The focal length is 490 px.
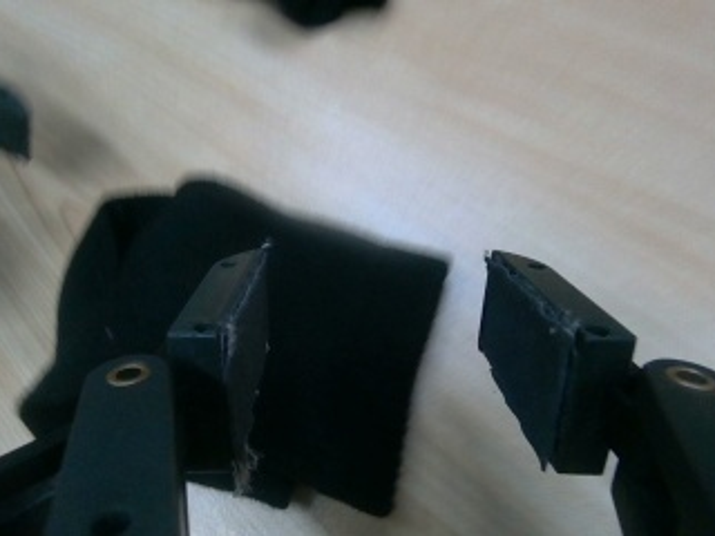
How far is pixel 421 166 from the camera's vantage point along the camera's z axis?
0.566 feet

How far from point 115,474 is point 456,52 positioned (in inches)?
7.68

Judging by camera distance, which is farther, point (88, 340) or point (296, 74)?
point (296, 74)

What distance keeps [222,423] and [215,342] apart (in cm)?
1.2

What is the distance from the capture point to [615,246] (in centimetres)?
15.2

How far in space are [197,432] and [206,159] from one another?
5.29 inches

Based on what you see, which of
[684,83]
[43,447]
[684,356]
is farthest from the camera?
[684,83]

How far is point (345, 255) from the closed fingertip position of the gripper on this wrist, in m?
0.041

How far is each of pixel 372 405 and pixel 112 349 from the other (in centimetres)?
7.4

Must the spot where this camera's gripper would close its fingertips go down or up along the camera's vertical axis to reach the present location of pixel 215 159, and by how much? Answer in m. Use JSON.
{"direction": "up", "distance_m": 0.048}

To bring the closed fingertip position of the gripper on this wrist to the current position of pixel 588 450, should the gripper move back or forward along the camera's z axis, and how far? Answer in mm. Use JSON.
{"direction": "back", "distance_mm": 38}

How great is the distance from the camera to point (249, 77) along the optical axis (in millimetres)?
202

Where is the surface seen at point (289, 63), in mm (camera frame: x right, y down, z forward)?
(-29, -87, 204)

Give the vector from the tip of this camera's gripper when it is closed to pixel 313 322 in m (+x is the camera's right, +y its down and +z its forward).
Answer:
(-0.014, 0.009, 0.023)

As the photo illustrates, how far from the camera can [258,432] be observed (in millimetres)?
116

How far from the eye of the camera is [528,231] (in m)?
0.157

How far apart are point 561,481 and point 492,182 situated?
0.305 feet

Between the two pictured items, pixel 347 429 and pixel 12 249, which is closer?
pixel 347 429

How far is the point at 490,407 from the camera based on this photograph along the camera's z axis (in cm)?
13.3

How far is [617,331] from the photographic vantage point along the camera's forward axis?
0.070 meters

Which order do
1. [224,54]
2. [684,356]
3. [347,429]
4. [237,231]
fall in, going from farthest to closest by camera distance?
[224,54]
[237,231]
[684,356]
[347,429]

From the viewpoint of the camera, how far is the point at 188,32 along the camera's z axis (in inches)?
8.68

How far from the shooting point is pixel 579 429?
0.241 ft

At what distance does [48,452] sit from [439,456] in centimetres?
9.5

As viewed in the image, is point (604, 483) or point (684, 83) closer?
point (604, 483)

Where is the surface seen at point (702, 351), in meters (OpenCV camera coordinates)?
(0.093, 0.023, 0.136)

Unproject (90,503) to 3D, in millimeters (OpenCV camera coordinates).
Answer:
(-25, 22, 45)
